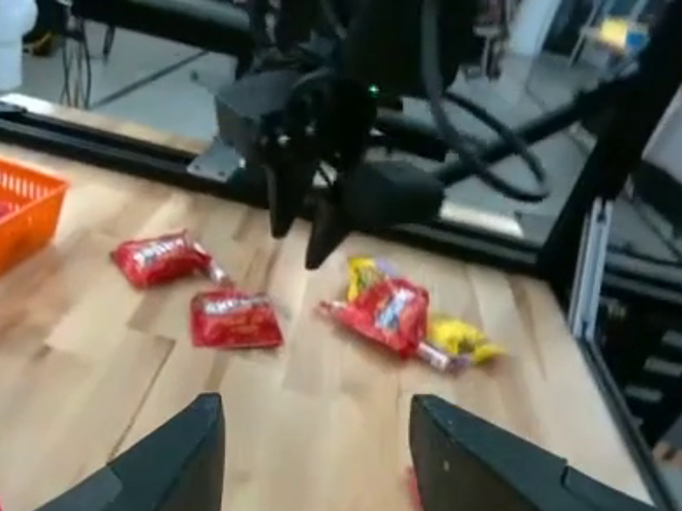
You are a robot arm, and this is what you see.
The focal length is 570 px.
When pixel columns are numbered from the left, which object has the smaller column index, the red candy packet at (234, 323) or the yellow packet at (456, 337)? the red candy packet
Making a two-panel strip of the yellow packet at (456, 337) and the red candy packet at (234, 323) arranged as they are in the photo, which panel goes on the right, the yellow packet at (456, 337) or the red candy packet at (234, 323)? the yellow packet
